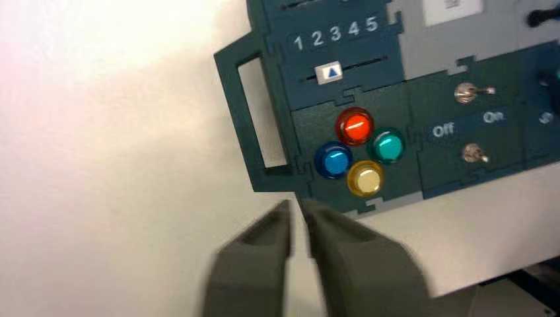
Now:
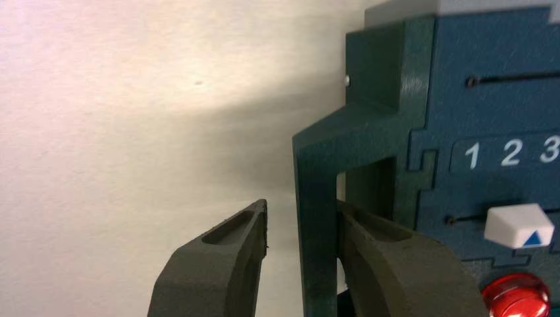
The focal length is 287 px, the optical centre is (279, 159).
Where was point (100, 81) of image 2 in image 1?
[41, 109]
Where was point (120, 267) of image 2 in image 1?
[79, 233]
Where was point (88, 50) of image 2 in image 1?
[30, 92]
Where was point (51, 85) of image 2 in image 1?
[12, 117]
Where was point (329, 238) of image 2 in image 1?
moved
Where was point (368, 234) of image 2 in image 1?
on the gripper
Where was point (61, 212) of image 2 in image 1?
[33, 199]
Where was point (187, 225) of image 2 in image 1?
[115, 191]
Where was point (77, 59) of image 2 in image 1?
[25, 99]
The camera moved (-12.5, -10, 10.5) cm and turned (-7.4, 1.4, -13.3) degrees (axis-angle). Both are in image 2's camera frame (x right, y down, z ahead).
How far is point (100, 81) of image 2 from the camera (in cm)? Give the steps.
Match in image 1: (41, 109)
Lens distortion: small
Without the rotation = (41, 109) rotated by (7.4, -1.4, 13.3) degrees = (41, 10)
Parallax in y = 10 - 81 = -71 px
Pixels from centre = 10 - 159 = -149 px
Depth = (focal length * move down - pixels from centre * move ahead) / parallax = (287 * (-10) - (-149) * 10.5) / (-71) = (-2870 - (-1564.5)) / (-71) = -1305.5 / (-71) = 18.4 cm
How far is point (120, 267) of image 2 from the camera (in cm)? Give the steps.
Match in image 1: (79, 233)
Lens distortion: small
Without the rotation = (79, 233) rotated by (7.4, -1.4, 13.3) degrees = (64, 147)
Parallax in y = 147 - 267 = -120 px
Pixels from centre = 147 - 159 = -12 px
Depth = (focal length * move down - pixels from centre * move ahead) / parallax = (287 * (-10) - (-12) * 10.5) / (-120) = (-2870 - (-126)) / (-120) = -2744 / (-120) = 22.9 cm
